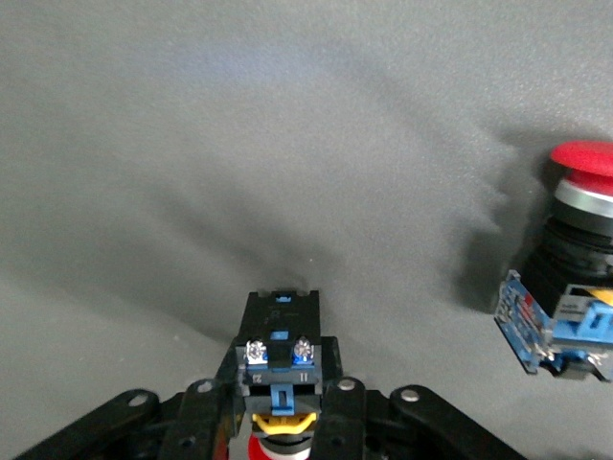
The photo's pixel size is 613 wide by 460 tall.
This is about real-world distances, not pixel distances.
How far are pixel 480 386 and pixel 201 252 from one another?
0.482ft

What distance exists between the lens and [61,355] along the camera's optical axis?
0.19m

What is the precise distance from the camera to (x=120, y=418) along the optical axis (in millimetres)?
102

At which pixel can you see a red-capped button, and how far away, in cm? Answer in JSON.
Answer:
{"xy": [278, 336], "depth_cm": 13.0}

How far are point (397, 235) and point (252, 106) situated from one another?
75 millimetres

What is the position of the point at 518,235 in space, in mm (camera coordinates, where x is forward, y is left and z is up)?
(147, -83, 0)

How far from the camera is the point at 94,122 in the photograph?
140mm

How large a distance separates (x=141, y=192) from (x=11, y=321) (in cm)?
10.6

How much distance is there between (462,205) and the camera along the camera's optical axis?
0.14 metres

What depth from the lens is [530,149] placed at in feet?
0.44

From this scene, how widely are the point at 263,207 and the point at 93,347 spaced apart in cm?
12.0

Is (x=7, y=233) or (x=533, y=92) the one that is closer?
(x=533, y=92)

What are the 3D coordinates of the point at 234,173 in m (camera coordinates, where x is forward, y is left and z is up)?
(0.145, 0.029, 0.023)

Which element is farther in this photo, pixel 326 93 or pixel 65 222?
pixel 65 222

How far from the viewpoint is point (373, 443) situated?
0.354 feet

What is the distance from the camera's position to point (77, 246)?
163 millimetres

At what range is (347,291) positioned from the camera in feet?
0.53
